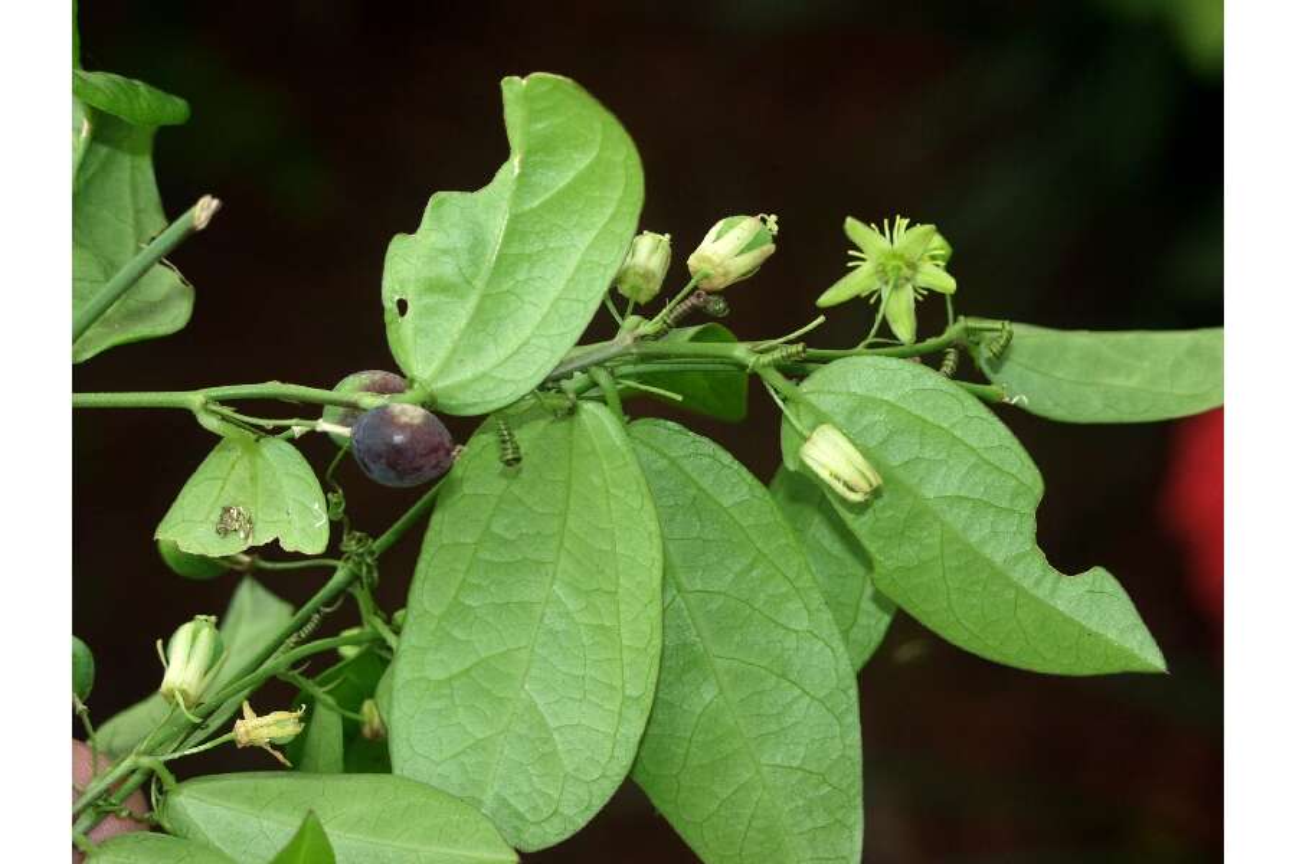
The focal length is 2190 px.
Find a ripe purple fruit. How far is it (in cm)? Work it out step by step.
Pixel: (402, 445)
Endpoints: (352, 437), (454, 454)
Span in the image = √((454 - 352)² + (454 - 437)²) = 103 px
Physical span ≈ 1.2 cm
Distance = focal length × physical span / span in the image = 2190 × 1.2 / 103 = 25.5 cm
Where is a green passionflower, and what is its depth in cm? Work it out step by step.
Pixel: (893, 270)
Endpoints: (815, 301), (949, 249)
Span in the image = √((949 - 815)² + (301 - 249)²) = 144 px
Physical span ≈ 1.9 cm
Distance = focal length × physical span / span in the image = 2190 × 1.9 / 144 = 28.9 cm
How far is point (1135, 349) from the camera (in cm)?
31.7
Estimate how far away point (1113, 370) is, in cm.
31.4
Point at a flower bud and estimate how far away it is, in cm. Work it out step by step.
Pixel: (192, 660)
Endpoints: (176, 702), (209, 615)
Span in the image = √((209 - 176)² + (702 - 615)²) = 93 px
Physical span ≈ 1.2 cm
Distance = focal length × physical span / span in the image = 2190 × 1.2 / 93 = 28.3 cm
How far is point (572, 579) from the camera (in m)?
0.267
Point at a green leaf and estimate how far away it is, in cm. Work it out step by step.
Pixel: (534, 627)
Endpoints: (504, 834), (578, 406)
Span in the image = √((578 - 504)² + (834 - 406)²) = 434 px
Physical span ≈ 5.2 cm
Distance = focal length × physical span / span in the image = 2190 × 5.2 / 434 = 26.2 cm
